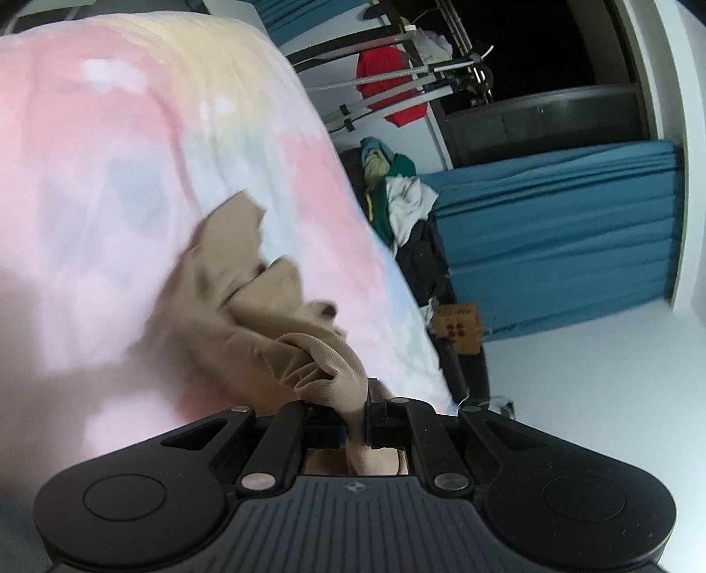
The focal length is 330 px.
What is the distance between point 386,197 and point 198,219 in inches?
46.06

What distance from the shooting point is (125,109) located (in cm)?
21.0

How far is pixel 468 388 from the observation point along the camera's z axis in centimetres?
186.1

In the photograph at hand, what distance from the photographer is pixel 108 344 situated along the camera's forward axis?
0.187 meters

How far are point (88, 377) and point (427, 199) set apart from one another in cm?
154.8

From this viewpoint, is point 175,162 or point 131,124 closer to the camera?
point 131,124

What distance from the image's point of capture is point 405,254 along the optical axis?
56.60 inches

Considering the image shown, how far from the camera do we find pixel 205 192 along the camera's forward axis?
1.006 feet

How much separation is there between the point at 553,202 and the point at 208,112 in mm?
1824

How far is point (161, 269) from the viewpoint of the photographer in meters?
0.245

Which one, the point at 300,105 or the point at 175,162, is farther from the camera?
the point at 300,105

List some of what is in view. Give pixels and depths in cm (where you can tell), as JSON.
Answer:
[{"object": "pastel tie-dye cover", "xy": [110, 176]}, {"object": "red garment", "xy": [393, 84], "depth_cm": 116.6}, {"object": "crumpled tan garment", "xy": [247, 300]}, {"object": "cardboard box", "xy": [459, 326], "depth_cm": 187.7}]

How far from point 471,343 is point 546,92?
1.632 meters

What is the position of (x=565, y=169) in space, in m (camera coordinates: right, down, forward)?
(1.151, -0.746, 1.415)

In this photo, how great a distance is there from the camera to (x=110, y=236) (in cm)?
20.0

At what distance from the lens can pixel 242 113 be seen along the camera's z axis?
1.248 feet

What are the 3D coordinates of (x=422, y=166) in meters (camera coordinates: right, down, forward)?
(0.378, -0.789, 1.721)

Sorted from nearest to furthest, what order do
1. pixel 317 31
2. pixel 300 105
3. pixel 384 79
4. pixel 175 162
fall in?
pixel 175 162 → pixel 300 105 → pixel 384 79 → pixel 317 31
